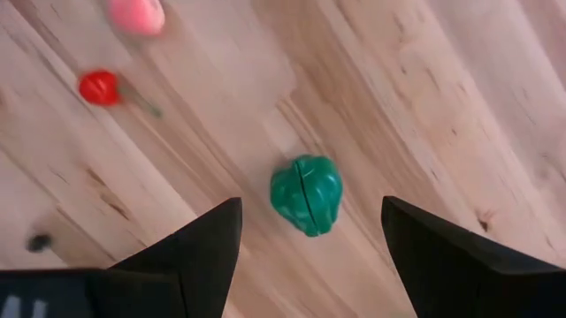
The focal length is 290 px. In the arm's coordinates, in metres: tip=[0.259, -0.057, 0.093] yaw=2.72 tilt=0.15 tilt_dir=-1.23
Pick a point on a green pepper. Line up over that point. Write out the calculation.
Green pepper: pixel (307, 194)
Where the gripper would land: (318, 156)
Gap right in the picture ≈ -0.006 m
Gap up in the picture ≈ -0.019 m
Picture right, in the arm's axes = (cos(yaw), sin(yaw)) = (cos(2.72), sin(2.72)) = (-0.912, 0.409)
Picture up, in the arm's axes = (-sin(yaw), cos(yaw)) = (-0.409, -0.912)
Move = gap right · picture right + gap up · picture up = -0.006 · (-0.912, 0.409) + (-0.019) · (-0.409, -0.912) = (0.013, 0.015) m
Target = tip + move = (0.259, -0.057) + (0.013, 0.015) = (0.272, -0.042) m
Distance to move = √(0.013² + 0.015²) = 0.01985 m
Already lined up (within 0.02 m)? 0.01985 < 0.02, so yes
